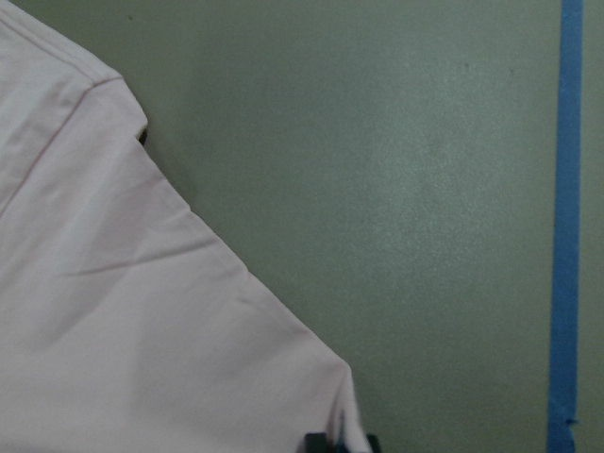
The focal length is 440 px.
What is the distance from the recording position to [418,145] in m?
0.195

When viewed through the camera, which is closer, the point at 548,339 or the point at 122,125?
the point at 548,339

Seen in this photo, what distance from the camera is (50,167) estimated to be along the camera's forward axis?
19.6 centimetres

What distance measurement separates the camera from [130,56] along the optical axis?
0.707ft

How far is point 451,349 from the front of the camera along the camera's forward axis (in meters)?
0.166

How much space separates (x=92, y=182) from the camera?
0.635ft

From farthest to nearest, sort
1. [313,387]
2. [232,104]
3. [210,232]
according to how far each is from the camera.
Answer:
[232,104], [210,232], [313,387]

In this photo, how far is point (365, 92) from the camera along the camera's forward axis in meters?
0.204

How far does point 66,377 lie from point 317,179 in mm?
127

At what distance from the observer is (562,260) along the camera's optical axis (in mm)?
175

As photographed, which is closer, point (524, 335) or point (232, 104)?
point (524, 335)

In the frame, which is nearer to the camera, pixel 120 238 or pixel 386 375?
pixel 386 375

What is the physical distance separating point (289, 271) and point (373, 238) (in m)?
0.037

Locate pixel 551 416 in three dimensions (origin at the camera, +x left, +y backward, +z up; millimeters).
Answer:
(-90, -157, -69)

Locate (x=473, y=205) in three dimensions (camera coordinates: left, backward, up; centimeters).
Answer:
(-7.2, -18.5, 0.8)

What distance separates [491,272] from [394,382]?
0.193ft

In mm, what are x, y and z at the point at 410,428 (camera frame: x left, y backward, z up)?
(-38, -157, -73)

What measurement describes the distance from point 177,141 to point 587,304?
0.603ft

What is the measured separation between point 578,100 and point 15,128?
0.858 ft

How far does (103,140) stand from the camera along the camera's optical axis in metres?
0.200

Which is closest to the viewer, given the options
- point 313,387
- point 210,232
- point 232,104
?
point 313,387

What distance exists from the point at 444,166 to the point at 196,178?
0.109 metres

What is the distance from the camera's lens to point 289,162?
0.194 meters
